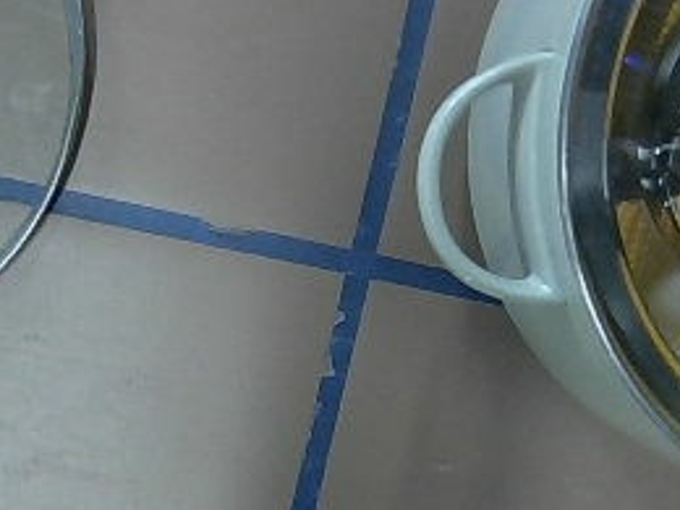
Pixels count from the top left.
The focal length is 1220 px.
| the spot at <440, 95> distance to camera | 17.6 inches |
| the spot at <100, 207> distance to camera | 17.4 inches |
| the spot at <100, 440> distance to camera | 17.7 inches |
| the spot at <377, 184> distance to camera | 17.7 inches |
